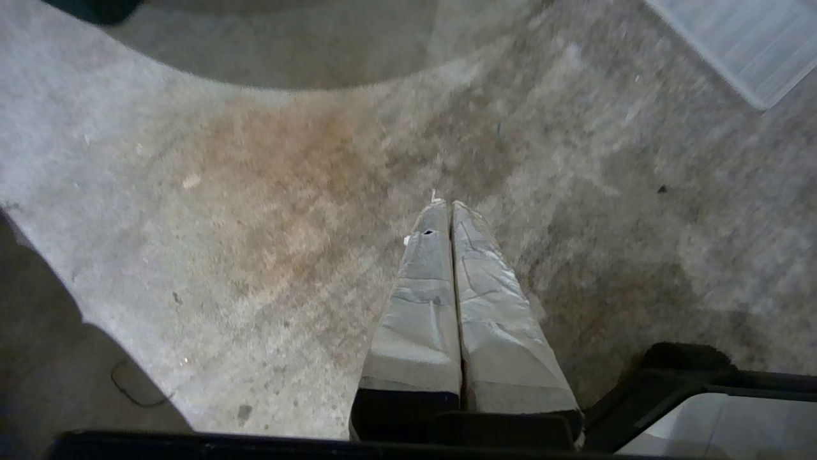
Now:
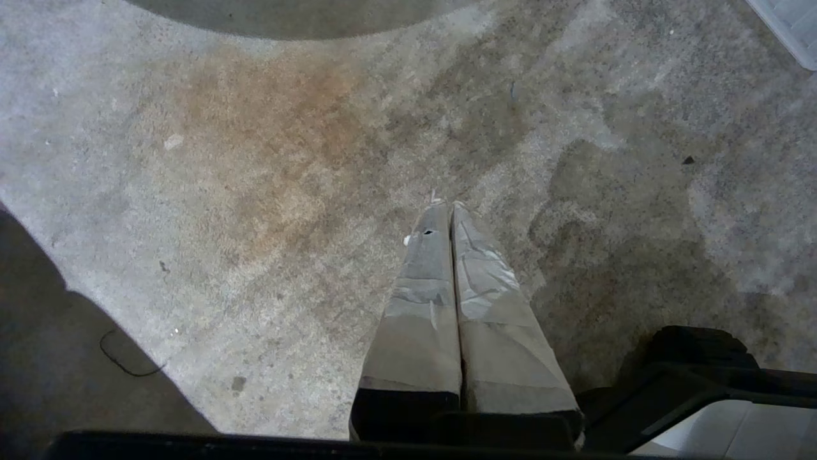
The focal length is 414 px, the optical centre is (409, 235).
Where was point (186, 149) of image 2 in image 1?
[202, 187]
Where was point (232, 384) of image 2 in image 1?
[238, 413]
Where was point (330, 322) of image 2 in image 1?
[334, 349]
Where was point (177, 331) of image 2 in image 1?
[187, 360]
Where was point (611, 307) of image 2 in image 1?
[602, 328]
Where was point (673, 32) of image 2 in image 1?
[638, 79]
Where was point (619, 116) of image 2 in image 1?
[597, 151]
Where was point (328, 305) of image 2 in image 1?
[332, 331]
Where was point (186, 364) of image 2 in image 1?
[193, 393]
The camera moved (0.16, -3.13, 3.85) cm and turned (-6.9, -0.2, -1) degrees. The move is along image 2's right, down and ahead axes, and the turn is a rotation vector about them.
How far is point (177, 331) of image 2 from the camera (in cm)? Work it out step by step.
In image 1: (187, 360)
Lens distortion: small
With the camera's turn undone = (187, 360) rotated by (6.9, 0.2, 1) degrees = (193, 303)
Parallax in y = 303 - 331 = -28 px
Pixels from centre = 303 - 235 = 68 px
Depth = (focal length * move down - pixels from centre * move ahead) / parallax = (414 * (-3.13) - 68 * 3.85) / (-28) = (-1295.82 - 261.8) / (-28) = -1557.62 / (-28) = 55.6 cm
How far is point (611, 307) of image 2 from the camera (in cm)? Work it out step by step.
In image 1: (602, 328)
Lens distortion: small
With the camera's turn undone = (602, 328) rotated by (6.9, 0.2, 1) degrees = (599, 280)
Parallax in y = 280 - 307 = -27 px
Pixels from centre = 280 - 235 = 45 px
Depth = (focal length * move down - pixels from centre * move ahead) / parallax = (414 * (-3.13) - 45 * 3.85) / (-27) = (-1295.82 - 173.25) / (-27) = -1469.07 / (-27) = 54.4 cm
